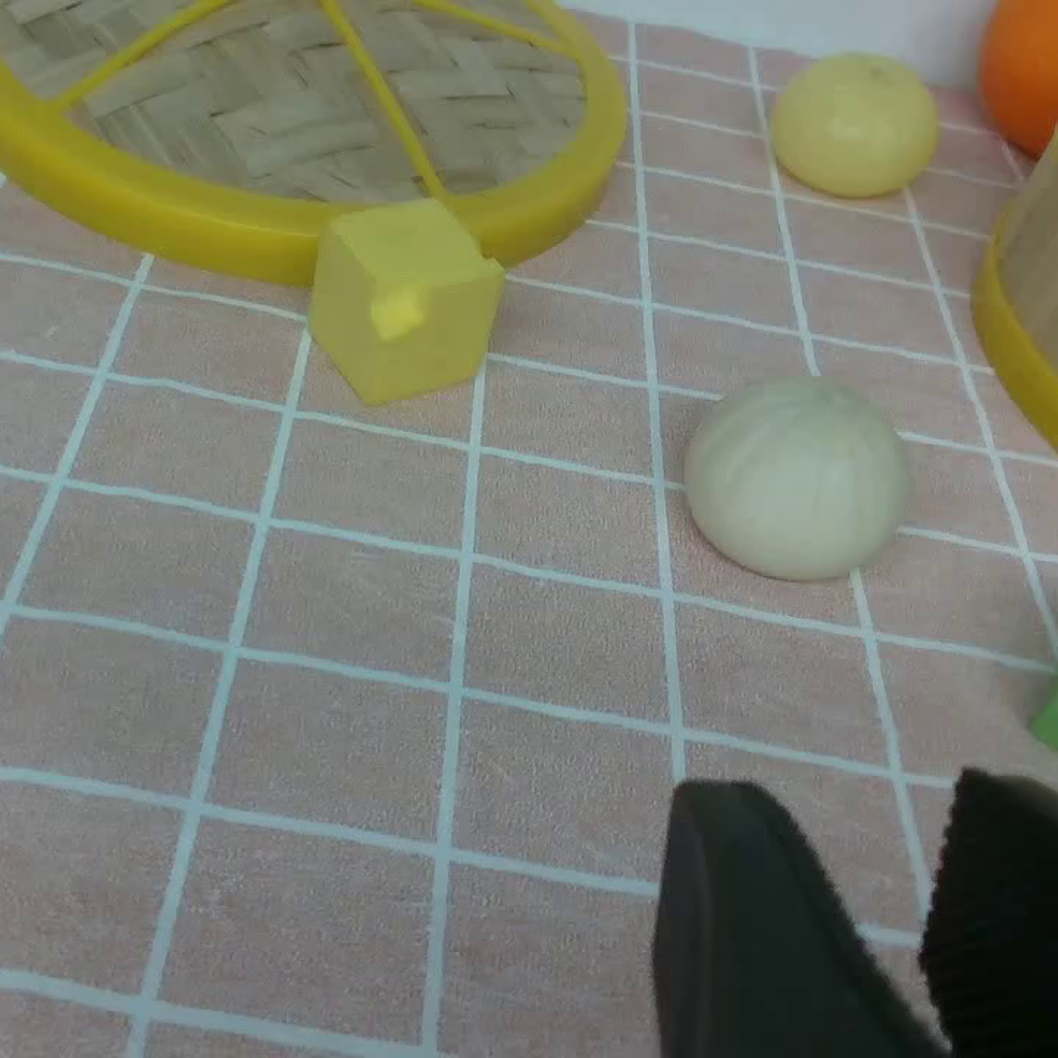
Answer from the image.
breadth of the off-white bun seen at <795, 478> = 5.2 cm
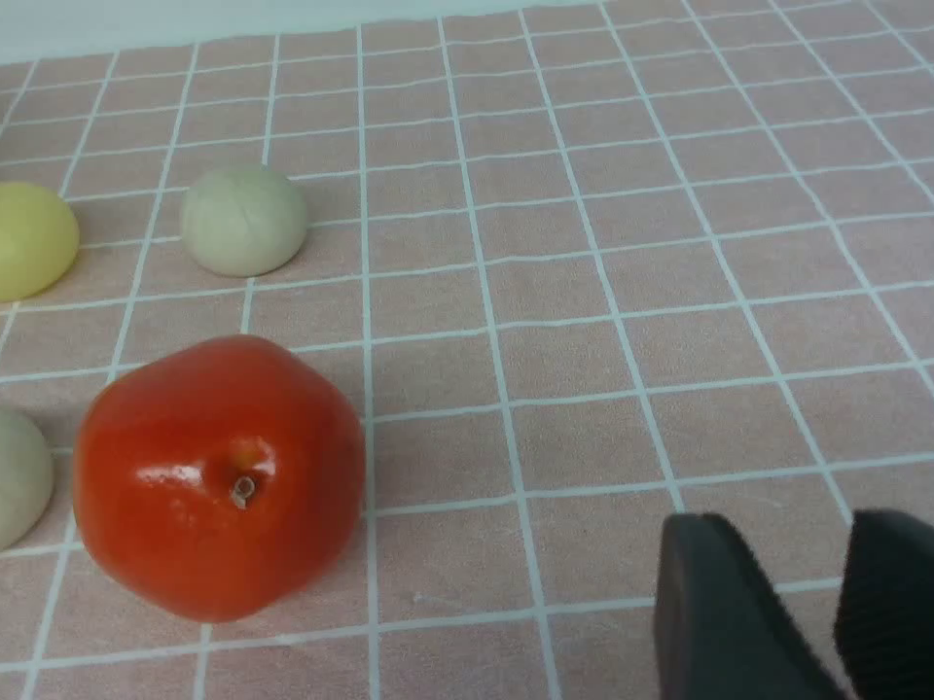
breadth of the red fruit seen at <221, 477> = 7.6 cm
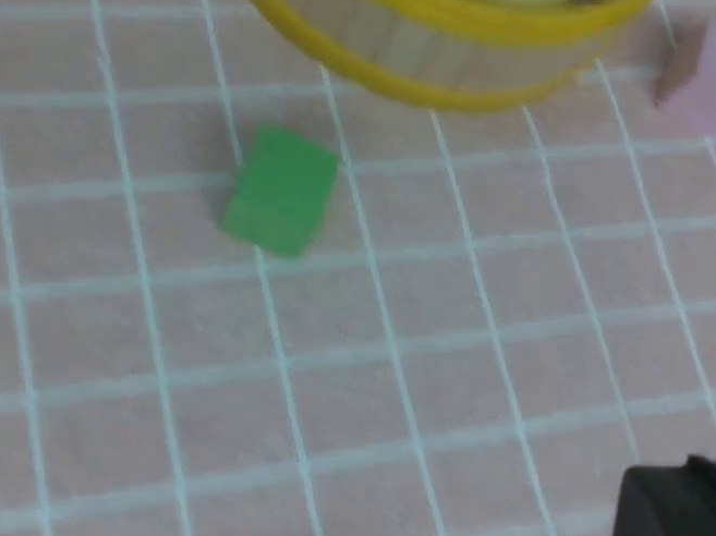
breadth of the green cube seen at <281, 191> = 3.9 cm
